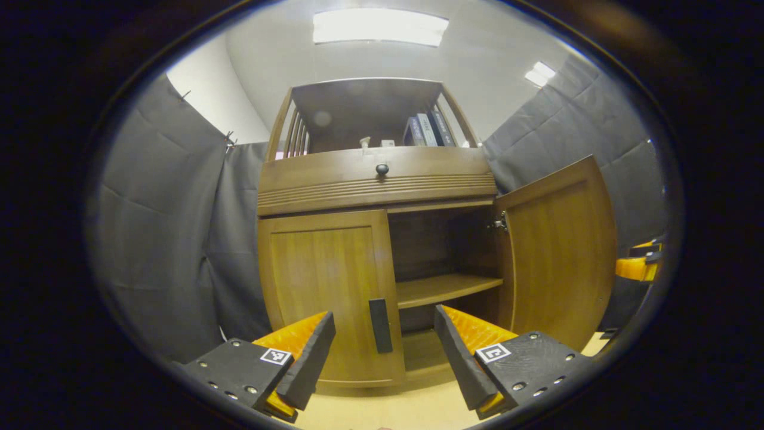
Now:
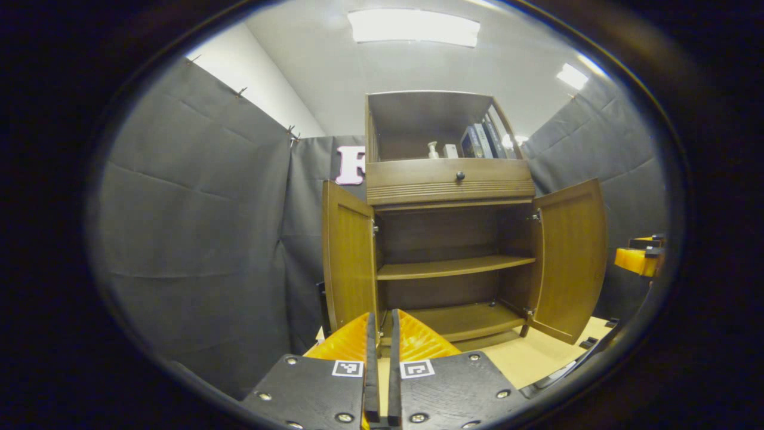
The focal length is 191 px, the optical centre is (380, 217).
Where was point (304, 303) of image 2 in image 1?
[239, 328]
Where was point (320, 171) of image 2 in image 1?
[250, 181]
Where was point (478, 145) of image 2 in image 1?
[420, 137]
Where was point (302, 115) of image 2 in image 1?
[251, 123]
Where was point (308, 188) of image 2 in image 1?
[235, 198]
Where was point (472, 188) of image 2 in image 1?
[402, 186]
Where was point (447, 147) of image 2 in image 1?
[384, 143]
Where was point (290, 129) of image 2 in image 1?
[228, 135]
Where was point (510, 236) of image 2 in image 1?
[467, 249]
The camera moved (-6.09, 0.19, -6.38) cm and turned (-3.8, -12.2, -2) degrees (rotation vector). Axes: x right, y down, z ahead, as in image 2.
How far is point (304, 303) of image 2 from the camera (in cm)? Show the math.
In image 1: (239, 328)
Lens distortion: too large to triangulate
Estimated depth ≈ 38.0 cm
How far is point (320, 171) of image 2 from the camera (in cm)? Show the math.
In image 1: (250, 181)
Lens distortion: too large to triangulate
Estimated depth ≈ 48.7 cm
